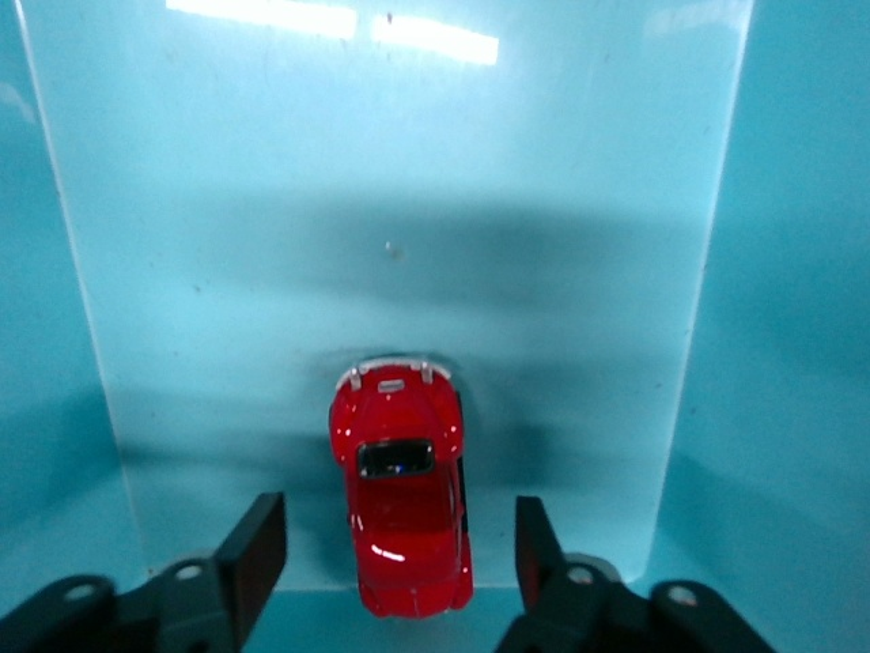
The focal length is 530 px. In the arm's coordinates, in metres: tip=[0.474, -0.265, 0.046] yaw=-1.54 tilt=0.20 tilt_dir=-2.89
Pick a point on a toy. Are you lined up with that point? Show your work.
Toy: at (403, 497)
Where the gripper would land: (403, 494)
Gap right in the picture ≈ 0.000 m
Gap up in the picture ≈ -0.001 m
Picture right, in the arm's axes = (cos(yaw), sin(yaw)) = (cos(-1.54), sin(-1.54)) = (0.031, -1.000)
Picture up, in the arm's axes = (-sin(yaw), cos(yaw)) = (1.000, 0.031)
Move = gap right * picture right + gap up * picture up = 0.000 * (0.031, -1.000) + (-0.001) * (1.000, 0.031) = (-0.001, 0.000) m
Target = tip + move = (0.474, -0.265) + (-0.001, 0.000) = (0.473, -0.265) m
Distance to move = sqrt((-0.001)^2 + 0.000^2) = 0.001 m
Lined up (within 0.02 m)? 0.001 < 0.02, so yes
